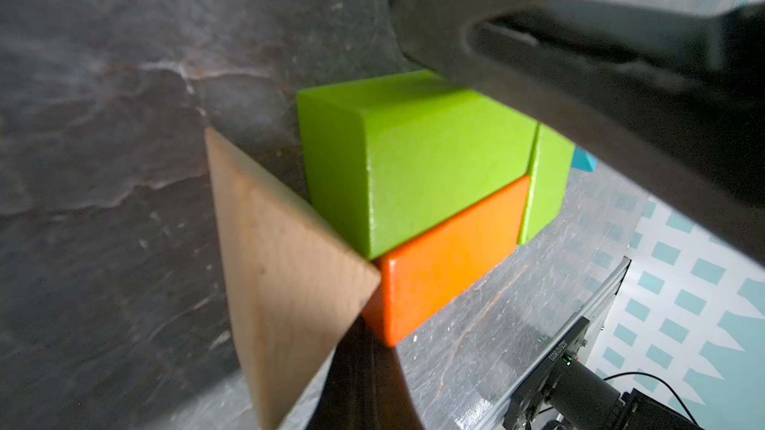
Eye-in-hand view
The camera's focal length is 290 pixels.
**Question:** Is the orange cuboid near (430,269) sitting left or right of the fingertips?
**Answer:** right

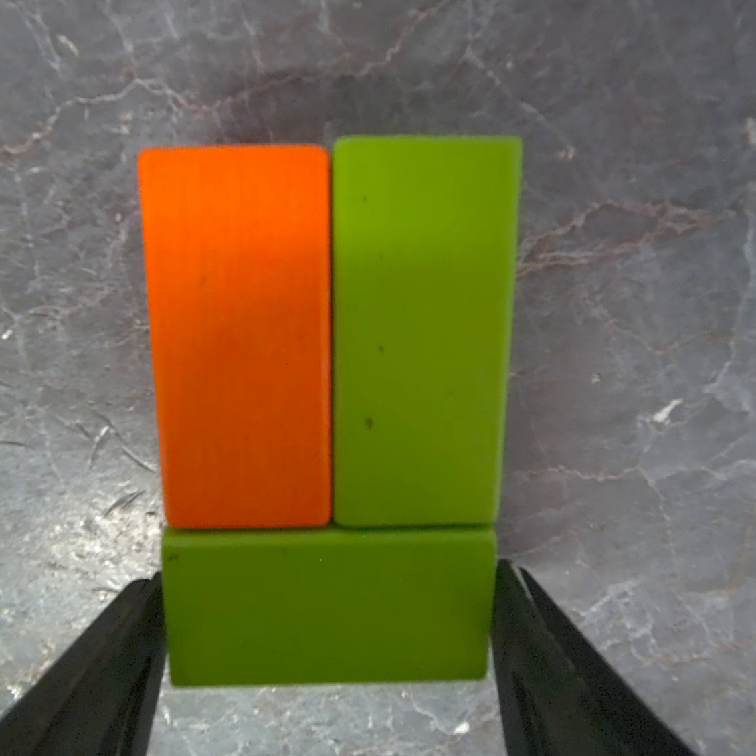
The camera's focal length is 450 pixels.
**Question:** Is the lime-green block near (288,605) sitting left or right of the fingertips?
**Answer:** left

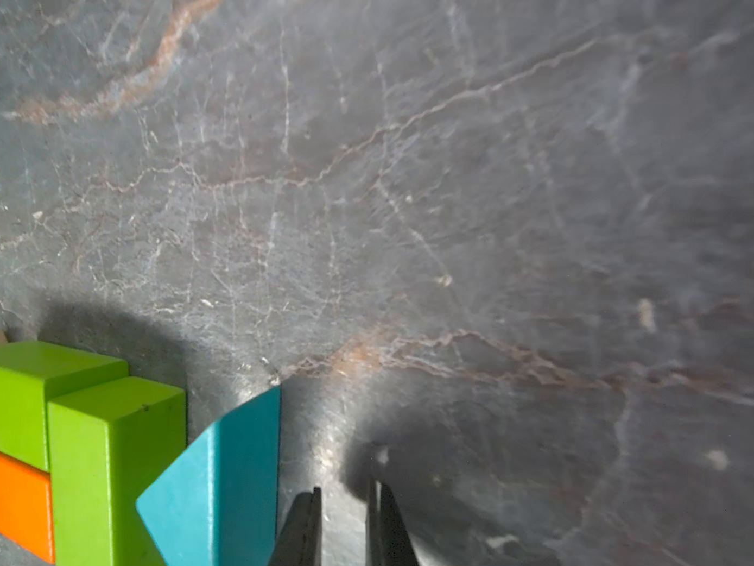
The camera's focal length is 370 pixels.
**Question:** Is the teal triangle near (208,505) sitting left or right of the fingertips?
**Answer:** left

